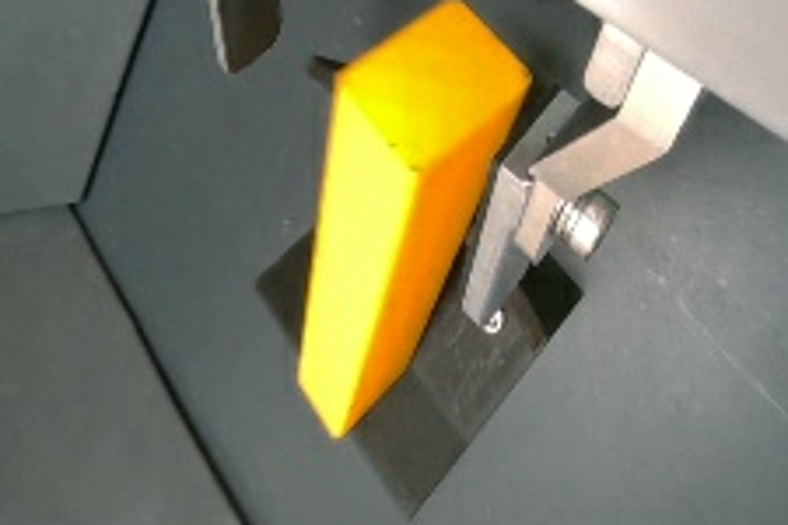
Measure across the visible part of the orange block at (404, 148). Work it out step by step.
True size ≈ 15.1 cm
Edge pixels: (302, 387), (465, 8)
Size in the image = √((465 − 302)² + (387 − 8)²) = 413 px
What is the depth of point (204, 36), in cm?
34.7
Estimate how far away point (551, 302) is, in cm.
20.4
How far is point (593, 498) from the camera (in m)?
0.244
